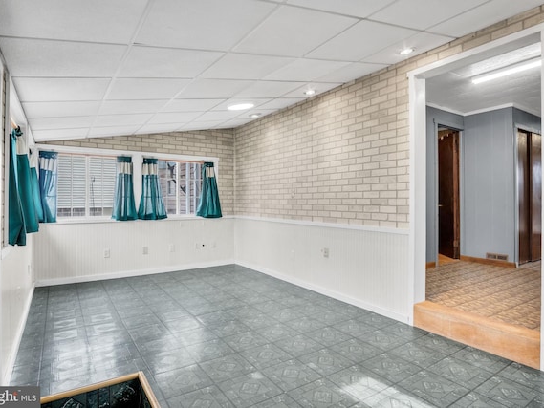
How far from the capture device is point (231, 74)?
3.41 m

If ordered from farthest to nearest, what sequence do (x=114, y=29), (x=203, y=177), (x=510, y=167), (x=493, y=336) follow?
(x=203, y=177) > (x=510, y=167) > (x=493, y=336) > (x=114, y=29)

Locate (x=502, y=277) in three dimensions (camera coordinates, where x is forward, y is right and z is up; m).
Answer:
(4.81, 3.24, -1.03)

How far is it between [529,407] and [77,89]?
13.5ft

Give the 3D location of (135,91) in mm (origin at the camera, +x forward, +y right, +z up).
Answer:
(3414, -1326, 1096)

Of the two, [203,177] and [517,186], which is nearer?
[517,186]

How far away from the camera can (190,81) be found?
3.43 m

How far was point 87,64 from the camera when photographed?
257 centimetres

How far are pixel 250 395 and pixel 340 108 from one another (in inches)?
136

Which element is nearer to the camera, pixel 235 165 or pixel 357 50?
pixel 357 50

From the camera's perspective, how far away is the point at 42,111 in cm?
363

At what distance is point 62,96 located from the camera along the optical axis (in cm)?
320

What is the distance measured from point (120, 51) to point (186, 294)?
3352mm

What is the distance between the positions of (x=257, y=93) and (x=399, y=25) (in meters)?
2.03

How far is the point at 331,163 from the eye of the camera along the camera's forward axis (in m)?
4.67

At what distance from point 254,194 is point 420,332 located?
3911mm

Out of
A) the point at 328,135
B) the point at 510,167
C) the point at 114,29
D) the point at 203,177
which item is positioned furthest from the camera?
the point at 203,177

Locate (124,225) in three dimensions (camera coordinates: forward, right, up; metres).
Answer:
(6.00, -2.51, -0.36)

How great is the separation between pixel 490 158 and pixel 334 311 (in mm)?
4021

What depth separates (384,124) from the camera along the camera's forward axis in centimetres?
385

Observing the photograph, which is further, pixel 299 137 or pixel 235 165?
pixel 235 165

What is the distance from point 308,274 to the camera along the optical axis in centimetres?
513

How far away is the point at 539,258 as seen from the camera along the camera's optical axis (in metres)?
6.08
